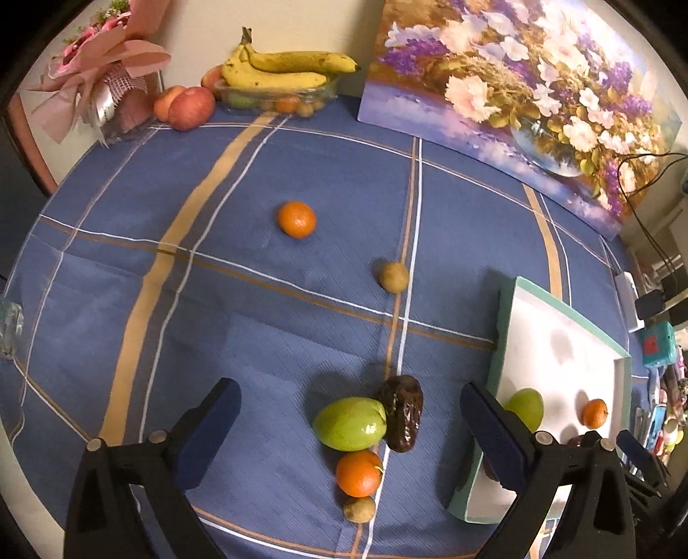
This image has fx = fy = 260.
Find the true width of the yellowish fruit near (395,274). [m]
0.024 meters

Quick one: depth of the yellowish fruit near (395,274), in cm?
21.2 centimeters

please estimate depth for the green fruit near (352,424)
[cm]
14.8 centimeters

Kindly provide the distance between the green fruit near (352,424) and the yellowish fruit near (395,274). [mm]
121 millimeters

